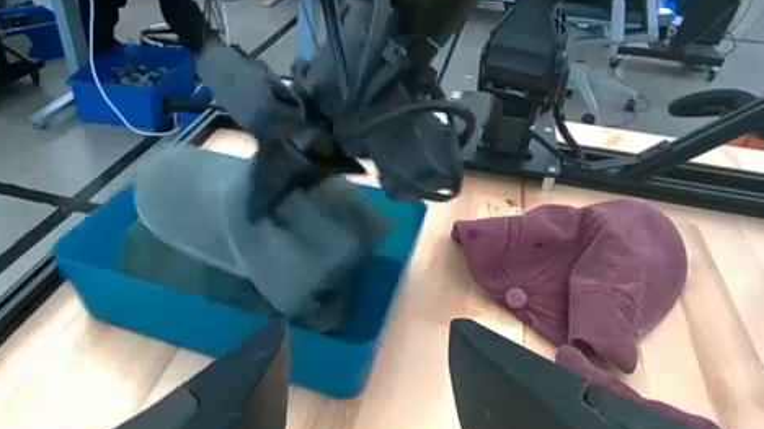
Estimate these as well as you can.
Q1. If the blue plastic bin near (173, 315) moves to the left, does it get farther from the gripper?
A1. Yes

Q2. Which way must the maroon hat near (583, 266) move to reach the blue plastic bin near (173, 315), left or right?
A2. Left

